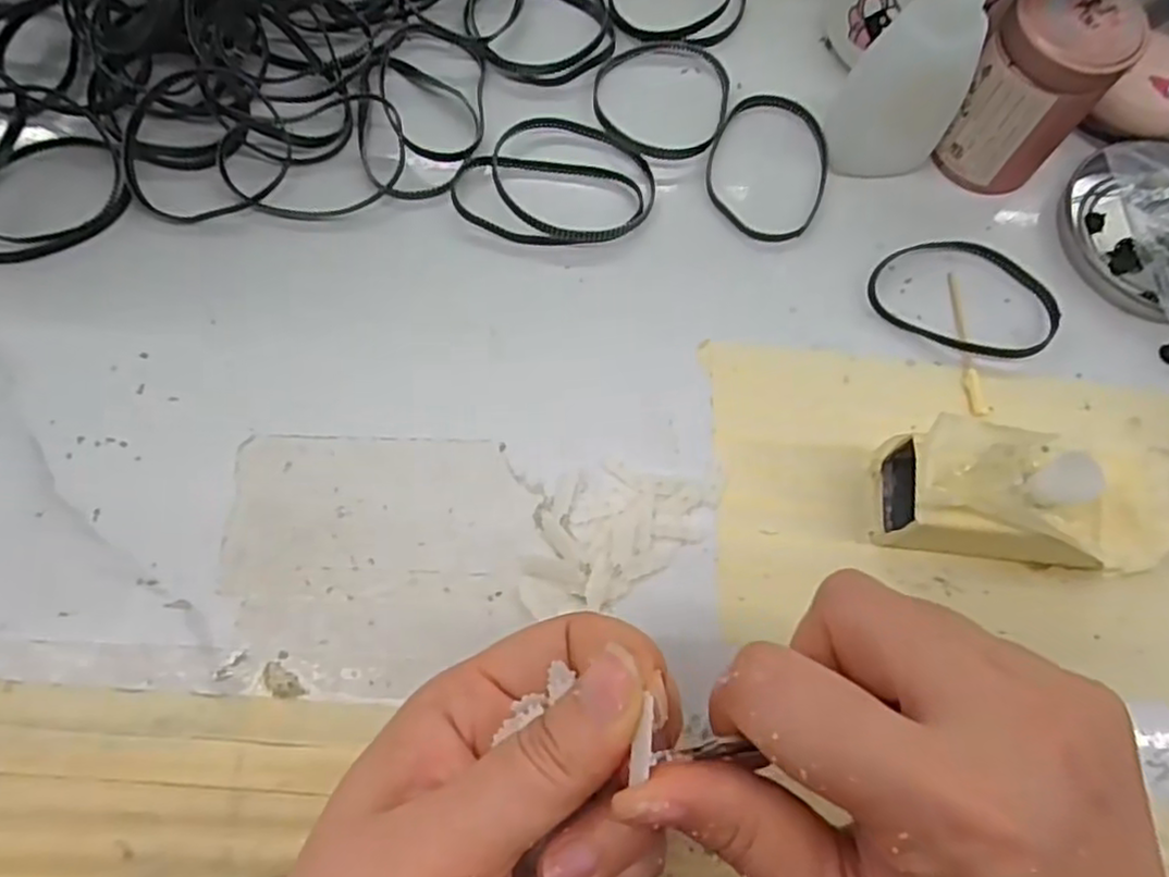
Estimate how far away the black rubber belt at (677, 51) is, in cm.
31.1
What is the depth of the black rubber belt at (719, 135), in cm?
30.2
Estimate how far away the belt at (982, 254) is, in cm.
28.7
